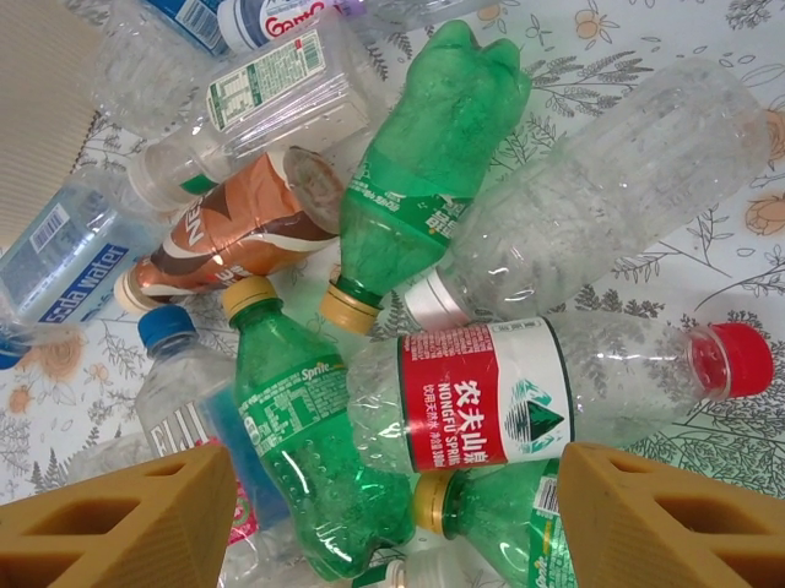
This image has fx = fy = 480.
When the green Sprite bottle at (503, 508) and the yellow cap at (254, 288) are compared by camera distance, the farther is the yellow cap.
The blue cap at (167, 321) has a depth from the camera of 11in.
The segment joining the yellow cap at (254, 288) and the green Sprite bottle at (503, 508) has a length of 7in.
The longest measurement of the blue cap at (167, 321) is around 1in.
